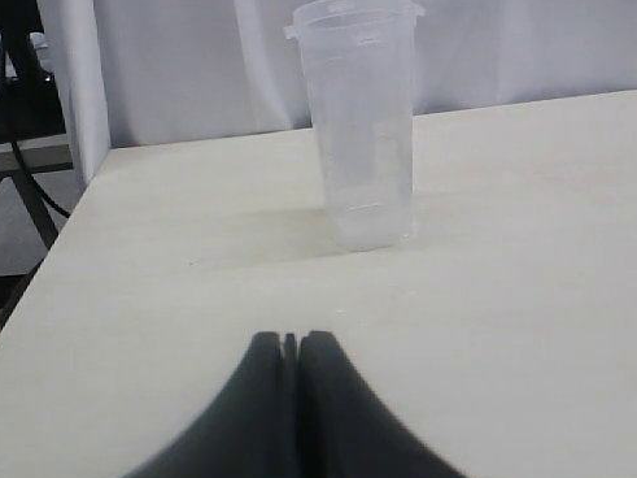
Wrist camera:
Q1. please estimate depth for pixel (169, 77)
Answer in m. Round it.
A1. about 0.64 meters

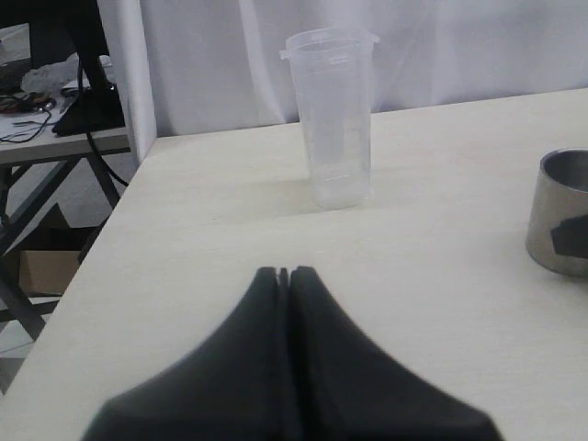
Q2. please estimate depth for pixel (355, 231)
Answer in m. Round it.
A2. about 0.44 meters

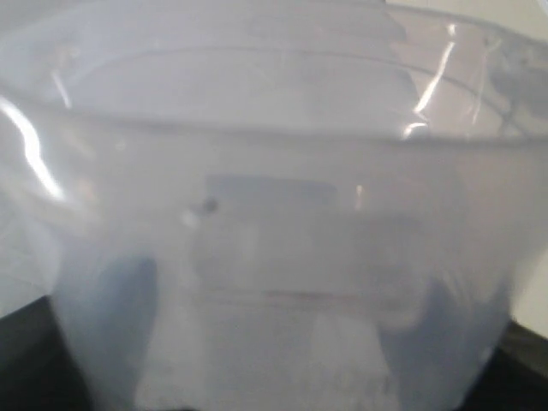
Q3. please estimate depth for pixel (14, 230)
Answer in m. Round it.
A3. about 0.46 meters

